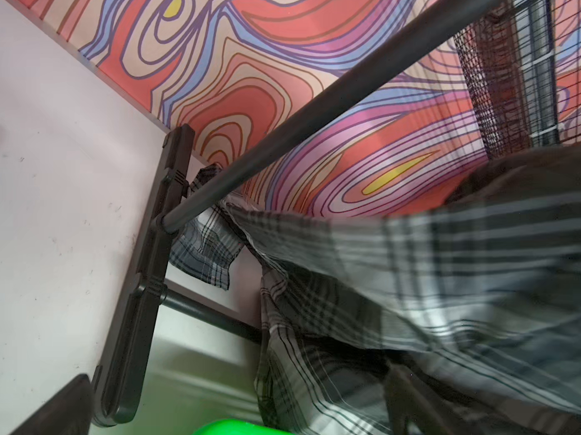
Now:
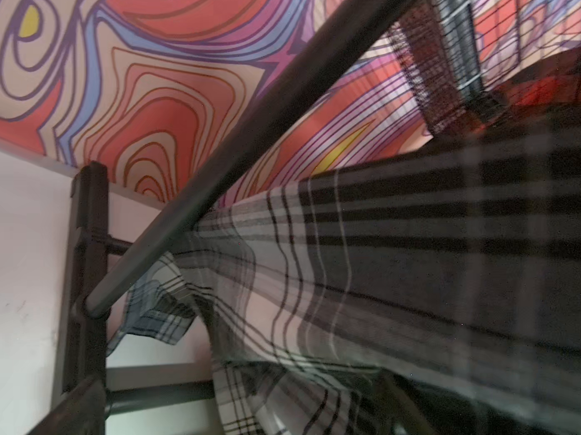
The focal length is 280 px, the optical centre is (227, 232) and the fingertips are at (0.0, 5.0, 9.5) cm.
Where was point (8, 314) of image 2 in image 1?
[109, 210]
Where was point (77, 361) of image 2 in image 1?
[149, 257]
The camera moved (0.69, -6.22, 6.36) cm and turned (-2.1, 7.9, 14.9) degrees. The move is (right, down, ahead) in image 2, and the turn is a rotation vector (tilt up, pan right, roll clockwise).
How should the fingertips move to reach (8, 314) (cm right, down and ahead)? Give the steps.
Match in image 1: (109, 210)
Lens distortion: small, but non-square pixels can throw off triangulation
Depth by eye: about 25.1 cm
Right of the camera: about -19.7 cm
Down from the camera: about 6.9 cm
Offset = (right, down, depth) - fingertips = (-19.7, 6.9, 25.1) - (0.0, 5.0, 9.5) = (-19.7, 1.9, 15.6) cm
Would the fingertips close on that exact spot? no
